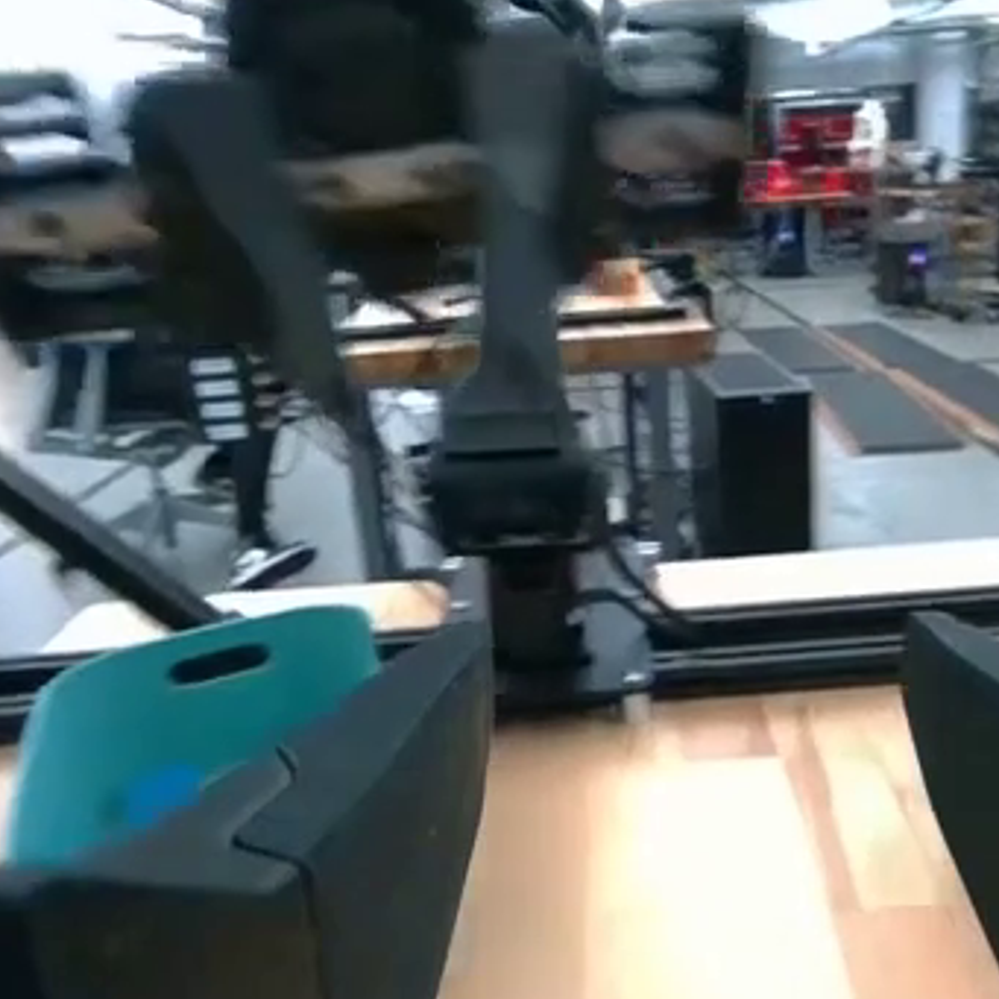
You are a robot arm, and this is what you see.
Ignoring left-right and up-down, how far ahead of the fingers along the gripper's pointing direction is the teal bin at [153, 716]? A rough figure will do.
Approximately 28 cm.
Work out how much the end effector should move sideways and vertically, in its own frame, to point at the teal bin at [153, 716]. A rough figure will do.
Left by 23 cm, down by 20 cm.
